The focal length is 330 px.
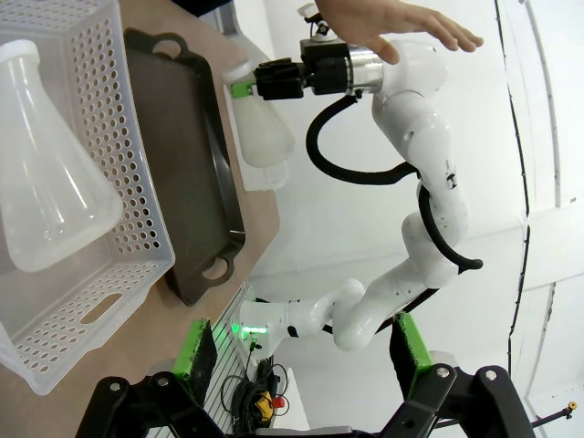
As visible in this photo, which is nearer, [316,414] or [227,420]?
[227,420]

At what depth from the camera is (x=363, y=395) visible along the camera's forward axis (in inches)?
83.44

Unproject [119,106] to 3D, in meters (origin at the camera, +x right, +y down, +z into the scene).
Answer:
(-0.166, -0.113, 0.277)

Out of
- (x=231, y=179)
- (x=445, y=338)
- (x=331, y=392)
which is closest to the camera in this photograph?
(x=231, y=179)

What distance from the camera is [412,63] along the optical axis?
1.467 feet

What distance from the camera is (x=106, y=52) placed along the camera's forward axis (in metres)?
0.257

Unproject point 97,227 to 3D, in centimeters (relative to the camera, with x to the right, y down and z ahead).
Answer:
(-14.0, 0.3, 20.9)

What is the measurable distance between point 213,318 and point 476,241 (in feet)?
5.431

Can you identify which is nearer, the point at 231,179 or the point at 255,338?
the point at 231,179

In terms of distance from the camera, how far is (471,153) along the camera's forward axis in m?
1.548

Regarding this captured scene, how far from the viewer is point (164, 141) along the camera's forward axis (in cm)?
46.1

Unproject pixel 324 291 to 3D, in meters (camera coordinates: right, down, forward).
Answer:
(0.204, 0.429, 2.048)

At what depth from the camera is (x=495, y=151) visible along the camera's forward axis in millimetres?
1508

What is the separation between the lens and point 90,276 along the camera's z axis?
29.1 cm

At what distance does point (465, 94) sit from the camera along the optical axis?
57.28 inches

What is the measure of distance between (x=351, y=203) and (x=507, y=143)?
0.957 meters

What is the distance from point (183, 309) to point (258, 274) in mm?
1617

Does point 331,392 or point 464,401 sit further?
point 331,392

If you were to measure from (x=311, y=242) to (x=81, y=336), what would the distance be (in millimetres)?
1789

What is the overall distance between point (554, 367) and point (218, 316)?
2709mm

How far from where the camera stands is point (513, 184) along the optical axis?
5.045ft

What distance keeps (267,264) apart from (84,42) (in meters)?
1.831

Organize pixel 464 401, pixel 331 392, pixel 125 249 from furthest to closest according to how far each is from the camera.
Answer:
pixel 331 392 → pixel 125 249 → pixel 464 401
